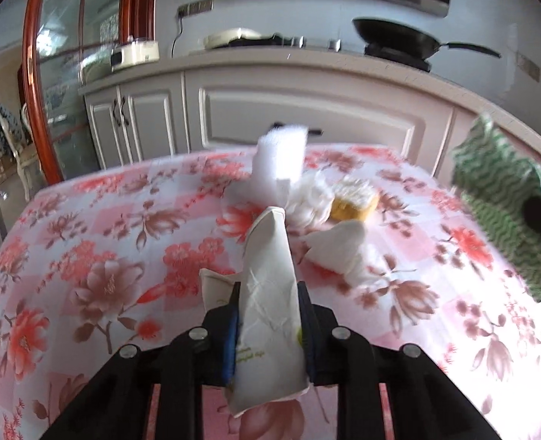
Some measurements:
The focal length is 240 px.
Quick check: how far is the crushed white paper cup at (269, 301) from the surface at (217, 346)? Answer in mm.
30 millimeters.
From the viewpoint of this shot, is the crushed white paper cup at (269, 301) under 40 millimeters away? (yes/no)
No.
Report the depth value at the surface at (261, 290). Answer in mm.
98 millimeters.
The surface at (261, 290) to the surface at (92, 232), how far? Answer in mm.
249 millimeters.
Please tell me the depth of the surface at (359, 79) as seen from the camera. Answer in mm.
432 millimeters.
